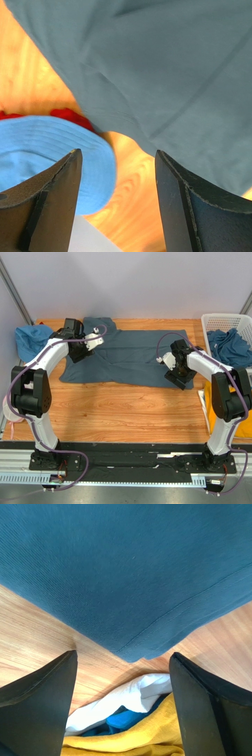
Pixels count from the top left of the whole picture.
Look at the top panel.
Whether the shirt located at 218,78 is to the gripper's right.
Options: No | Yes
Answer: Yes
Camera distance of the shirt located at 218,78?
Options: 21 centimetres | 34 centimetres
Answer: 21 centimetres
